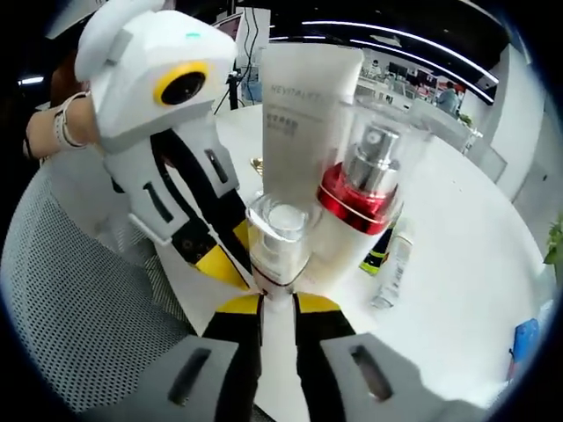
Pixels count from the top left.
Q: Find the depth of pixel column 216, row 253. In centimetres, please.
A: 10.8
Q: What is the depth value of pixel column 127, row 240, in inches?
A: 7.5
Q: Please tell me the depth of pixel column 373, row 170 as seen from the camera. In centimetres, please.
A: 6.4
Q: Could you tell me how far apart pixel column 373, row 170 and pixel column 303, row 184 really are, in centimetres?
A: 4.5
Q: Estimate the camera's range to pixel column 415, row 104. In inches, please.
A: 31.1
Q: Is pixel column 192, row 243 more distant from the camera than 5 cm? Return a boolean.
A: true
